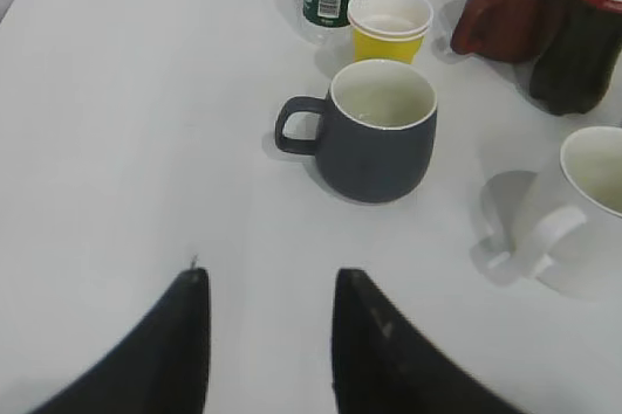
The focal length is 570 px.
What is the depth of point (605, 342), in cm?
36.7
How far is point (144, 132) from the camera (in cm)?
49.7
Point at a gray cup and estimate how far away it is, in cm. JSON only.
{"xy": [373, 128], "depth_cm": 39.0}
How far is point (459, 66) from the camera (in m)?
0.570
